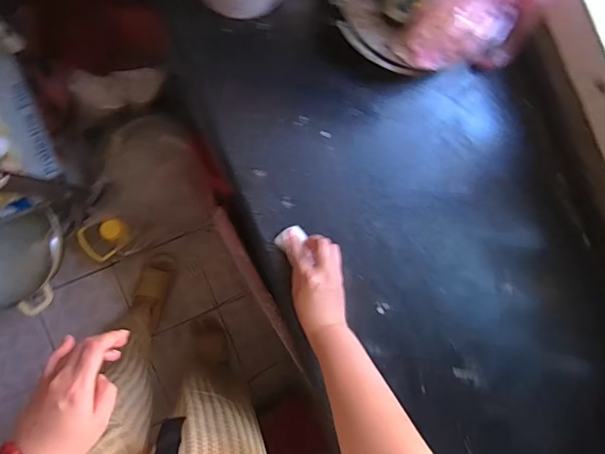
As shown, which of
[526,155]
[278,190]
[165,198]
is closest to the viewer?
[278,190]

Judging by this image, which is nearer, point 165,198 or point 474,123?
point 474,123

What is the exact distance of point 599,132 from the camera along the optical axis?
2.145 ft

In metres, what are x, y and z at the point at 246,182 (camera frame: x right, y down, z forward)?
(-0.084, -0.066, 0.624)

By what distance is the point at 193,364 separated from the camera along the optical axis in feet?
4.191

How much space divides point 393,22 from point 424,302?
40.5 cm

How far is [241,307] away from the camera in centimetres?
134.7

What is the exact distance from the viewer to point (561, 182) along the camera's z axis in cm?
71.2

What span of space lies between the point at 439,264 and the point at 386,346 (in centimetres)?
14.5

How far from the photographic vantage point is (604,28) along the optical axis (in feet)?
2.017

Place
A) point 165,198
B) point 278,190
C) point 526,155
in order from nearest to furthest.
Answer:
point 278,190
point 526,155
point 165,198

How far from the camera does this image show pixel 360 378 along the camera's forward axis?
0.491m

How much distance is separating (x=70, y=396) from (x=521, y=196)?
67.0cm

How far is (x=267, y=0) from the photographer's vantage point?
1.910 ft

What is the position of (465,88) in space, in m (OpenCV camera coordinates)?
(0.241, -0.209, 0.677)

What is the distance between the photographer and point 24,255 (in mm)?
926

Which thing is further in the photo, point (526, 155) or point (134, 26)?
point (134, 26)

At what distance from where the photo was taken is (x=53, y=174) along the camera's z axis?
0.774 metres

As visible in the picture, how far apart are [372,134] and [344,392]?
1.182 feet

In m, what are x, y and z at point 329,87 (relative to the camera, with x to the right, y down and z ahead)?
(0.037, -0.204, 0.632)

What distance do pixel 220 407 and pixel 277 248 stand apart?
304 millimetres

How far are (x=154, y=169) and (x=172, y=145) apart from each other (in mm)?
65

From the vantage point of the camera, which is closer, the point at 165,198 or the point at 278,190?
the point at 278,190
